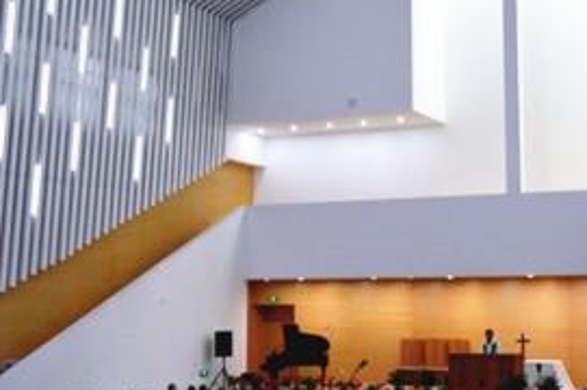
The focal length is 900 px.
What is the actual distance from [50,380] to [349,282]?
740 centimetres

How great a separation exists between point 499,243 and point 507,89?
3.13 metres

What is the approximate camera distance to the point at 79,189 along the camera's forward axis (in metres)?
16.6

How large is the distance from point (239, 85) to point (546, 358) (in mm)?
8965

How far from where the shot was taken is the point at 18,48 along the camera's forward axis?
1541 cm

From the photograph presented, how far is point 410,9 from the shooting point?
18660 millimetres

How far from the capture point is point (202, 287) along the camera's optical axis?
18953 millimetres

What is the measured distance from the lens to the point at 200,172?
19.5 meters

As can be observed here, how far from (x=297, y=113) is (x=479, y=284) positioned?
5407 millimetres

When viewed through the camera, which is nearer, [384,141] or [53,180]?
[53,180]

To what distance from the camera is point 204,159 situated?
19607mm

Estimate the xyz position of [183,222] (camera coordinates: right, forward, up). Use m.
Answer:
(-2.30, 19.66, -0.57)

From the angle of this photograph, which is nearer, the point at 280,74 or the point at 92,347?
the point at 92,347

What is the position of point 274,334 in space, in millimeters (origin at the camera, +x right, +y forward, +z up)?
(-413, 21143, -3216)

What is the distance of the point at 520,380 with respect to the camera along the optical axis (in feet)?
47.1

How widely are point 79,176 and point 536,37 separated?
9.66 metres

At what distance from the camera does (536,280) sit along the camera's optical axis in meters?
18.6

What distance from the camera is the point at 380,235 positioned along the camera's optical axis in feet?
61.5

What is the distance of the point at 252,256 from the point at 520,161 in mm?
6305

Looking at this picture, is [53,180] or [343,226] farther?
[343,226]

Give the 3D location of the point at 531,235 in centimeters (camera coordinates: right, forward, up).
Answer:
(463, 1715, -79)
